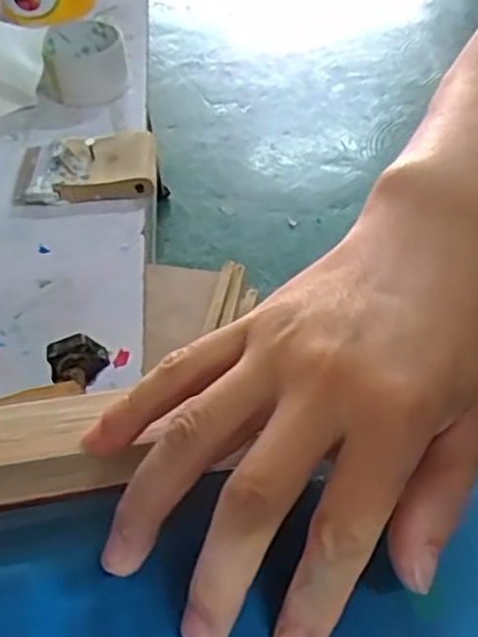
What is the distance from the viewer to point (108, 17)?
0.813 meters

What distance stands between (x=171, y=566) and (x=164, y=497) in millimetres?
35

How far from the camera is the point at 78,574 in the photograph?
10.51 inches

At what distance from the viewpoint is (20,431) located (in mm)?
280

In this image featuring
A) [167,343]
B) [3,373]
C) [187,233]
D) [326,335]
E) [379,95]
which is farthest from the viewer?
[379,95]

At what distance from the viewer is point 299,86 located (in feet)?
6.634

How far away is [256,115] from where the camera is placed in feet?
6.335

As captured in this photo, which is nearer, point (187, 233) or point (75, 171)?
point (75, 171)

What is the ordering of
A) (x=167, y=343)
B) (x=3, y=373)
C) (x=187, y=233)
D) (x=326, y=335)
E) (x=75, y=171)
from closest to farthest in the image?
(x=326, y=335)
(x=3, y=373)
(x=75, y=171)
(x=167, y=343)
(x=187, y=233)

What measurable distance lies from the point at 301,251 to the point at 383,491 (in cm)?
131.3

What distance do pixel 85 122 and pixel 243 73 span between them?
1.600 meters

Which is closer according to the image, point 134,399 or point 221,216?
point 134,399

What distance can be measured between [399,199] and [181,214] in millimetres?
1403

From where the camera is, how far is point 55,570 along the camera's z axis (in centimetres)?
26.9

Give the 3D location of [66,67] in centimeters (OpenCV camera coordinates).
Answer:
(-16.5, -24.2, 69.5)

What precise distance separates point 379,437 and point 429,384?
0.078 ft

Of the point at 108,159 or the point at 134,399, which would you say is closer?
the point at 134,399

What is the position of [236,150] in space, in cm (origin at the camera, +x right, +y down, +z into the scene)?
(-0.5, -42.5, 179.8)

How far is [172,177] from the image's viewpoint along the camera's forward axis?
1.731 m

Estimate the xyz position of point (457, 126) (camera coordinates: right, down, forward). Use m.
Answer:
(0.100, -0.088, 0.320)

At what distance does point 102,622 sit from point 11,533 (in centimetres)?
5.2

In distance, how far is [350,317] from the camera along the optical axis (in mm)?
248

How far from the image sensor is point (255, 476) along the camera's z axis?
22.9cm
